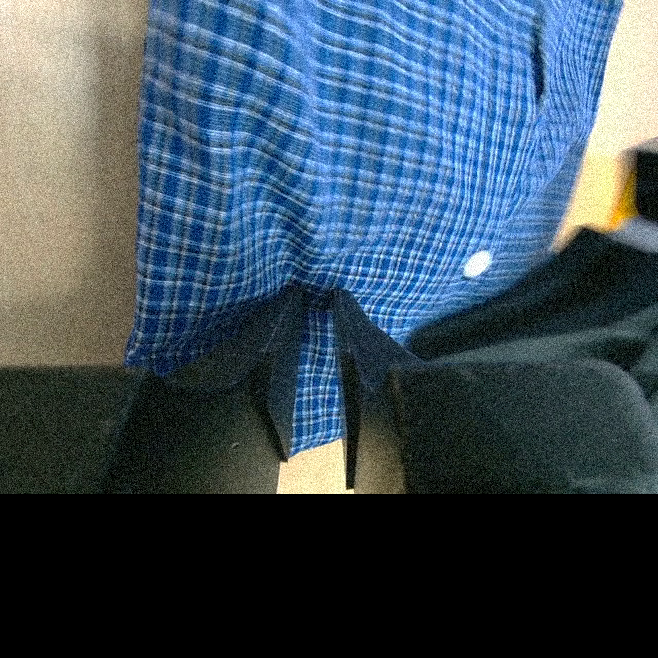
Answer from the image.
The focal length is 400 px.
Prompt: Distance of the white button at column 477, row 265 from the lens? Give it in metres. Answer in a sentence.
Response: The white button at column 477, row 265 sits about 0.188 m away.

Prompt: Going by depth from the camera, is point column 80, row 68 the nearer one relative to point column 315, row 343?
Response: yes

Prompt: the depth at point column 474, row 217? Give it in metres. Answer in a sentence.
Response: Point column 474, row 217 sits about 0.173 m away.

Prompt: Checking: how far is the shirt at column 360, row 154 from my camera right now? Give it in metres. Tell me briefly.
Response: 0.130 m.

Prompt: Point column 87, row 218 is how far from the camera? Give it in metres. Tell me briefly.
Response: Depth: 0.099 m.

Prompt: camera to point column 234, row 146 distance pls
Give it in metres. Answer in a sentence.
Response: The camera is 0.102 m from point column 234, row 146.

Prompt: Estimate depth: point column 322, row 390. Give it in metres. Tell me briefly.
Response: Around 0.153 m.

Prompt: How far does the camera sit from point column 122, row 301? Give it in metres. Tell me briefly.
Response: Looks like 0.111 m.

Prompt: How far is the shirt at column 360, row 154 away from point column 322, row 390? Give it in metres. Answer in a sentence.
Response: That's roughly 0.088 m.

